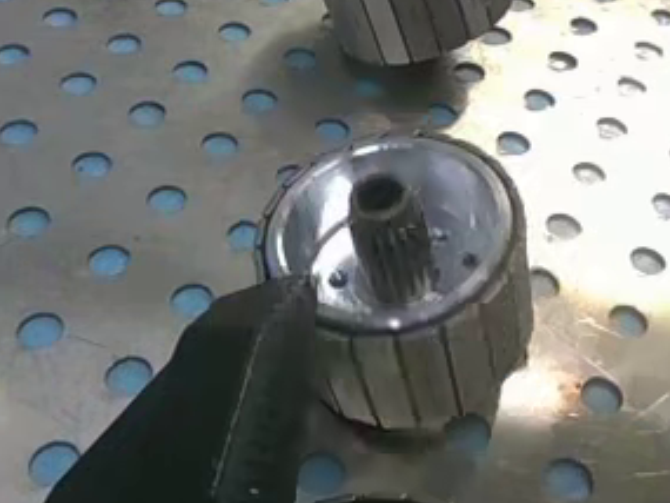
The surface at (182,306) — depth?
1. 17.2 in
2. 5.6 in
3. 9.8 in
2
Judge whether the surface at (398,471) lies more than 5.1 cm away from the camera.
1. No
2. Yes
2
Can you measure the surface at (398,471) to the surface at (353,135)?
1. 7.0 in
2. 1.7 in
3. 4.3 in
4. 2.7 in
4
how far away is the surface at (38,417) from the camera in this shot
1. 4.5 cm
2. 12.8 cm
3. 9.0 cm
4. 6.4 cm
2
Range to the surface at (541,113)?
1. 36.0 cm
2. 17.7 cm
2
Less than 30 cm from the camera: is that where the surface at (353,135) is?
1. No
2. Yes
2
